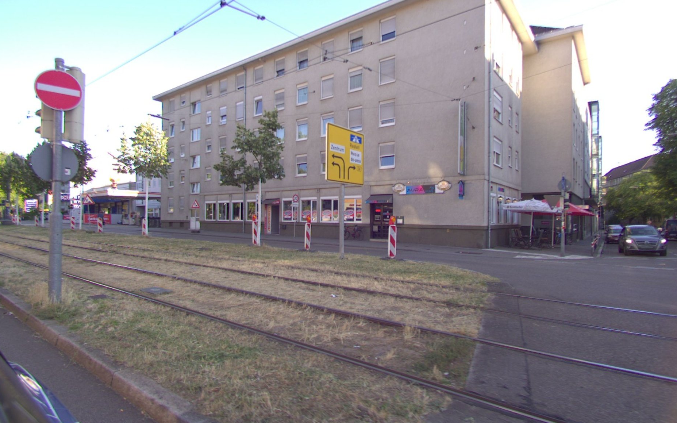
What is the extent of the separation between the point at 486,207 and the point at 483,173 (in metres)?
1.85

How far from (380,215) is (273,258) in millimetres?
12655

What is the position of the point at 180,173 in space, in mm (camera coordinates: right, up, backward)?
(-16974, 3897, -38629)

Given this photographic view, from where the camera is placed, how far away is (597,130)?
5308 centimetres

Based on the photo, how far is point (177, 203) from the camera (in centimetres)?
3862

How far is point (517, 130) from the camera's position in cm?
2706

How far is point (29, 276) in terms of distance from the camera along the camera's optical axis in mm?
8693

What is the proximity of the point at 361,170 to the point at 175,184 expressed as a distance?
106 ft

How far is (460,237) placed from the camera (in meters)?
20.7

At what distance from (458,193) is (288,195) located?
1337 cm

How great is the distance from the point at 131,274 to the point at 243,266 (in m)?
3.00

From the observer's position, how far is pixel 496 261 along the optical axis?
15.0 m

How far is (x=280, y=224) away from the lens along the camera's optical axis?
2932 cm

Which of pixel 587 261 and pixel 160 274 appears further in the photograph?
pixel 587 261

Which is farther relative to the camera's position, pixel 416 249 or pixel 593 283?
pixel 416 249

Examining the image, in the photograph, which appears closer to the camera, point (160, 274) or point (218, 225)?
point (160, 274)

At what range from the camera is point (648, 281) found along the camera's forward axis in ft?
31.8

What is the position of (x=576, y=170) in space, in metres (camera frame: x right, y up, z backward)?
(20.38, 3.44, -31.60)

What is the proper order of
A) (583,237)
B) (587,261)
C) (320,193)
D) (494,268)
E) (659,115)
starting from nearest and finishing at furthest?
(494,268) < (587,261) < (320,193) < (583,237) < (659,115)

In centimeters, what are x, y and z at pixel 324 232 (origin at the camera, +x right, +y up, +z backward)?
(-101, -151, -2662)

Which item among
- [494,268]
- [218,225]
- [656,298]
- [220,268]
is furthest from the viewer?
[218,225]

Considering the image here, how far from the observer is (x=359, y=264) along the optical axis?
444 inches

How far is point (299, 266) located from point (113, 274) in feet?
16.1
